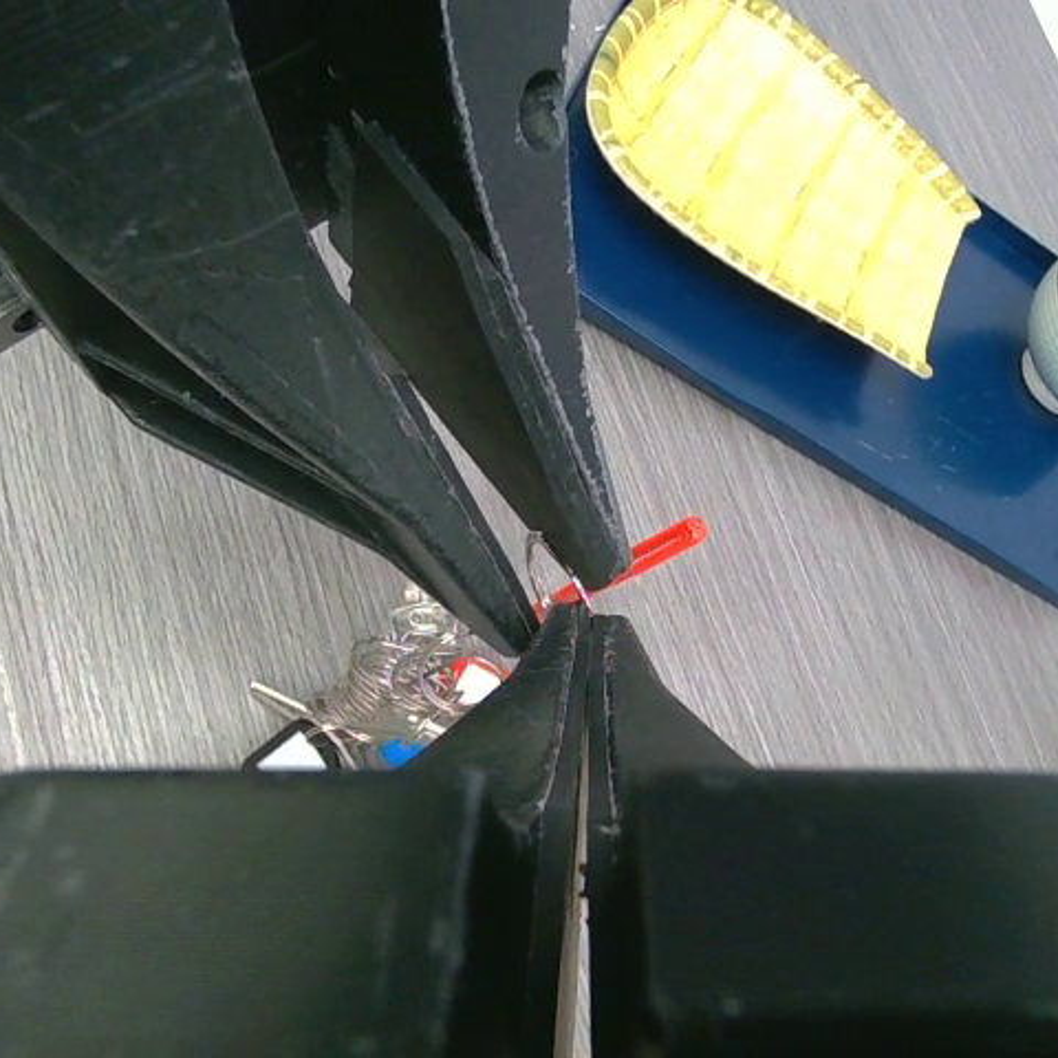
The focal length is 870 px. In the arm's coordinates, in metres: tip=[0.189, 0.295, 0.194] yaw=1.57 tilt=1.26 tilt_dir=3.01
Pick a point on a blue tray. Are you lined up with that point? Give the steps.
Blue tray: at (959, 450)
Spot straight below the gripper: (403, 742)
Gap right in the image ≈ 0.271 m
Gap up in the image ≈ 0.161 m
Image right, in the arm's axes = (cos(yaw), sin(yaw)) = (cos(1.57), sin(1.57)) = (0.001, 1.000)
Image up, in the arm's axes = (-sin(yaw), cos(yaw)) = (-1.000, 0.001)
Move = gap right × image right + gap up × image up = 0.271 × (0.001, 1.000) + 0.161 × (-1.000, 0.001) = (-0.161, 0.271) m
Goal = tip + move = (0.189, 0.295) + (-0.161, 0.271) = (0.028, 0.566) m
Length of the move = √((-0.161)² + 0.271²) = 0.315 m
Lined up (within 0.02 m)? 0.315 ≥ 0.02, so no
